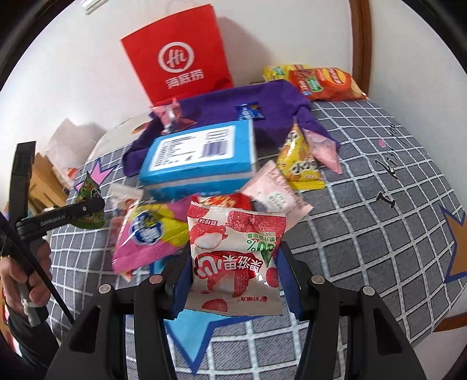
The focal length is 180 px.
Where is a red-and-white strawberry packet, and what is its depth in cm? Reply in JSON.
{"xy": [230, 230], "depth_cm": 10.5}
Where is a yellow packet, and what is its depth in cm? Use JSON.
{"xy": [300, 163], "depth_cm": 20.5}
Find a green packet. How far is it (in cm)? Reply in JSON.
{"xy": [88, 190], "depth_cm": 17.7}
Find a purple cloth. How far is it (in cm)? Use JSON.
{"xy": [221, 108], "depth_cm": 38.0}
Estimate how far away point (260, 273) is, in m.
0.100
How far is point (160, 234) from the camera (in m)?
0.164
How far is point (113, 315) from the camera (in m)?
0.049
